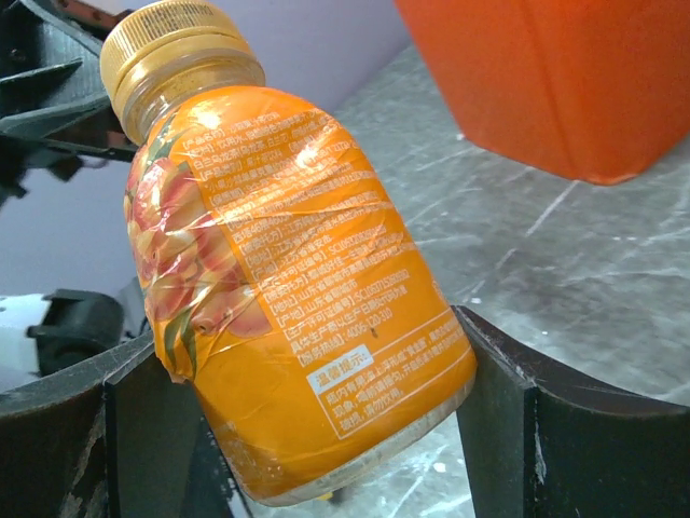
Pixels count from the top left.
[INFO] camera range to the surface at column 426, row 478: 324 millimetres
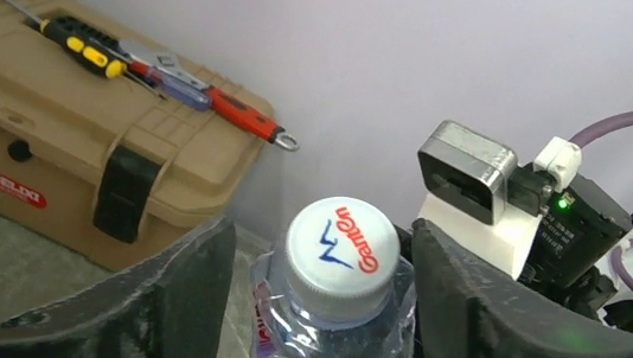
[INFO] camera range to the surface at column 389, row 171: 749 millimetres
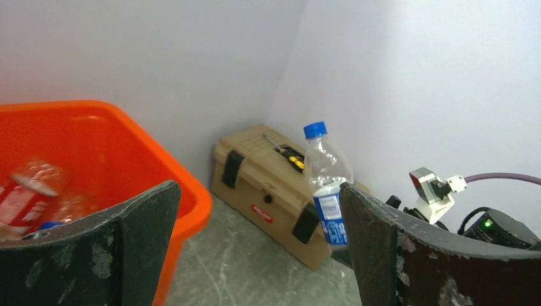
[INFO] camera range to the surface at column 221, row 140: 800 millimetres
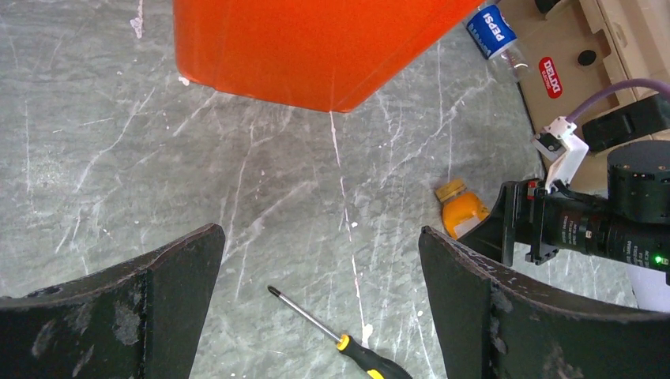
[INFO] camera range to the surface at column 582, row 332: 52 millimetres
